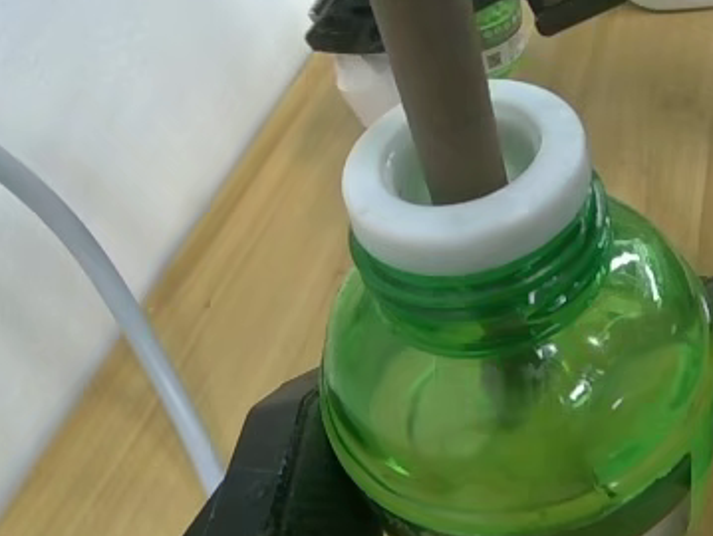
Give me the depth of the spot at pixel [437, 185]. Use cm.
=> It's about 7 cm away.
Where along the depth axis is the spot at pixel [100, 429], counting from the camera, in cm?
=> I'd estimate 24 cm.
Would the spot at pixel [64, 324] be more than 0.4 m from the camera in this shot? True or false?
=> False.
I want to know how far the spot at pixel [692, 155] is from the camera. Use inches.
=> Close to 10 in.
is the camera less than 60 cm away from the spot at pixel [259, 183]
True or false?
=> True.
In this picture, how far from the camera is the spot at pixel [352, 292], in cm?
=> 8 cm, roughly.
